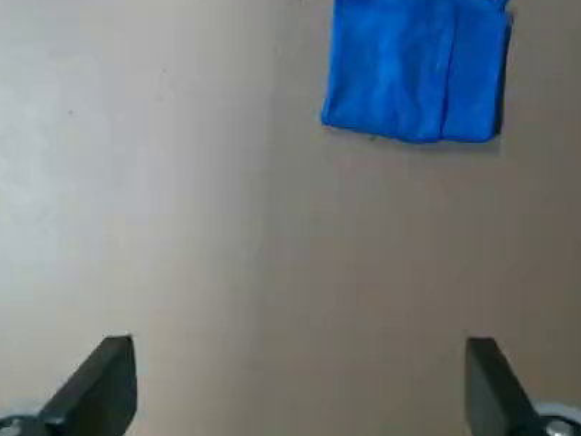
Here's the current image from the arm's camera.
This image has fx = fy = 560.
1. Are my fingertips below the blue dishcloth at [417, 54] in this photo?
Yes
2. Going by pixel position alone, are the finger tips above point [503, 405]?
Yes
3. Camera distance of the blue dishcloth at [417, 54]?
554mm
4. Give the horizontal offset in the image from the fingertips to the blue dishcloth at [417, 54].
Right 89mm
